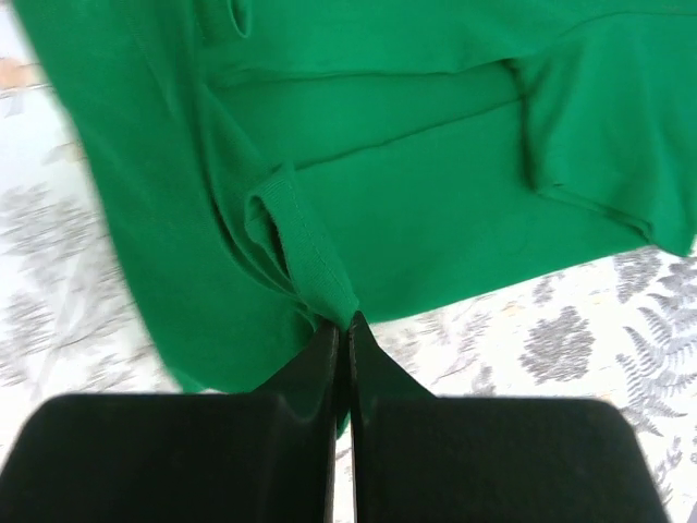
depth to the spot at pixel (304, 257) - 13 cm
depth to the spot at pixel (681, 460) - 35 cm
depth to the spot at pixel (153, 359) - 22 cm
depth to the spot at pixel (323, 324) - 13 cm
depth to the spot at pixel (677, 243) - 29 cm
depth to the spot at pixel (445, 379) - 28 cm
